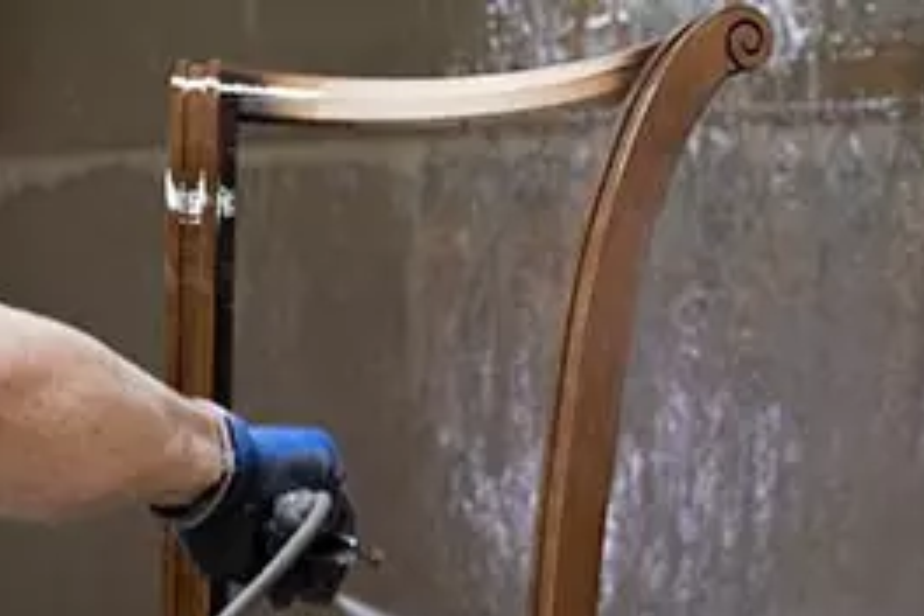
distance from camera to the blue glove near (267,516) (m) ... 2.17
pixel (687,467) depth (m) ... 2.98
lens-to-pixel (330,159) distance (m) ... 3.06
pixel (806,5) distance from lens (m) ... 2.91
